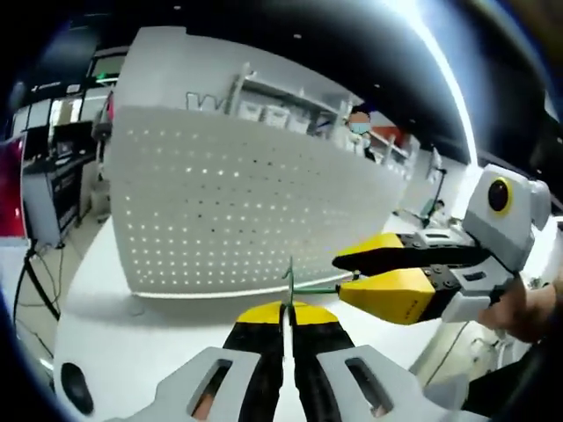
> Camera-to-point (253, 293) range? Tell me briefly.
16.9 in or so.
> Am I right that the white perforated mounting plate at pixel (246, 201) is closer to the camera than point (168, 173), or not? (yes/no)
no
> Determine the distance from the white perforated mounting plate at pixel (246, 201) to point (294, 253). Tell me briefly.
I'd say 7.0 in.
